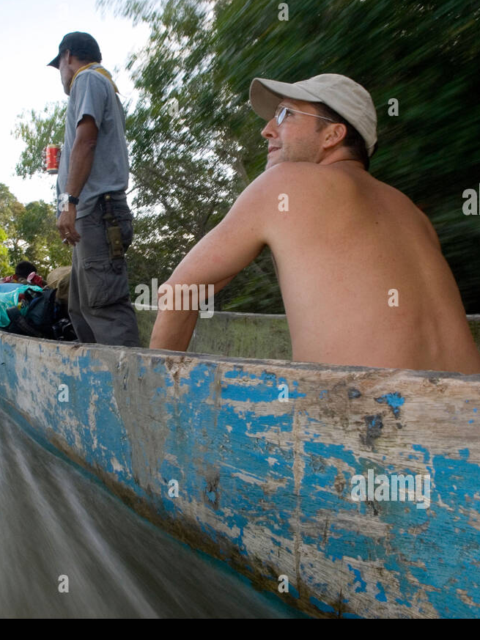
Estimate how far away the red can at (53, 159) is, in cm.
410.9
